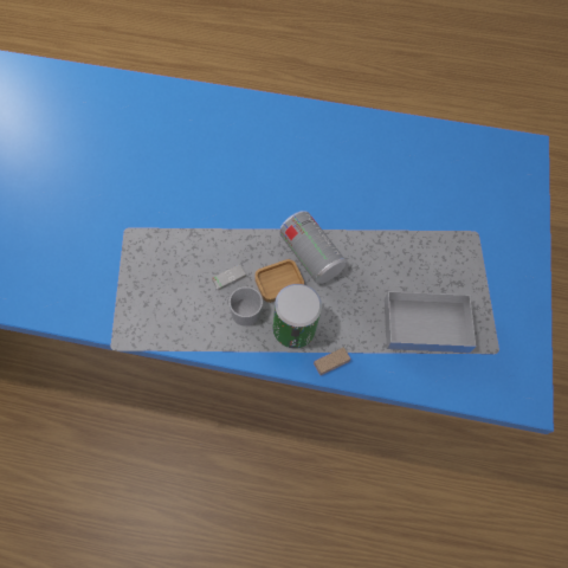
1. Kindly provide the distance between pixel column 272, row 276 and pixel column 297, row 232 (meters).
0.09 meters
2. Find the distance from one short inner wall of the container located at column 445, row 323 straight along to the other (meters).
0.14 meters
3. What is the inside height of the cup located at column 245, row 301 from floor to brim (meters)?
0.04 meters
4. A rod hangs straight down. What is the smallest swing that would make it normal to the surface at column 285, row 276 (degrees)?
0°
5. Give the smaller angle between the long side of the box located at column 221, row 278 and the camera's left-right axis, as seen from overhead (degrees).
31°
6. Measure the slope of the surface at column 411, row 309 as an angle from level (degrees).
0°
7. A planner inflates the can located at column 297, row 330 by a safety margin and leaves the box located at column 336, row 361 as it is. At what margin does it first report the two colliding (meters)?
0.03 meters
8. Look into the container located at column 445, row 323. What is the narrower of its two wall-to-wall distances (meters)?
0.09 meters
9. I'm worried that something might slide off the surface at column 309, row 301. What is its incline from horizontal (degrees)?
0°
